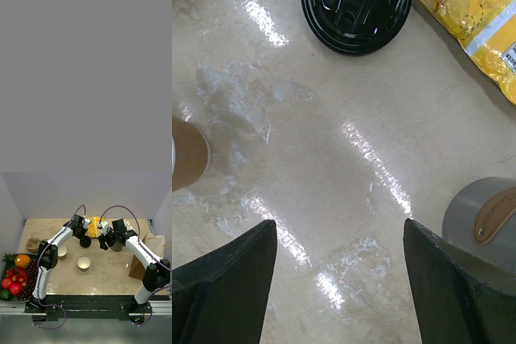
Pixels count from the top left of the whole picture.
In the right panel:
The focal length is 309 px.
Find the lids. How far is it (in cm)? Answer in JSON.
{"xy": [356, 20], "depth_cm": 26.7}
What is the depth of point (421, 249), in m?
0.117
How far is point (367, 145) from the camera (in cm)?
30.5
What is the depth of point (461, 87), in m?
0.298
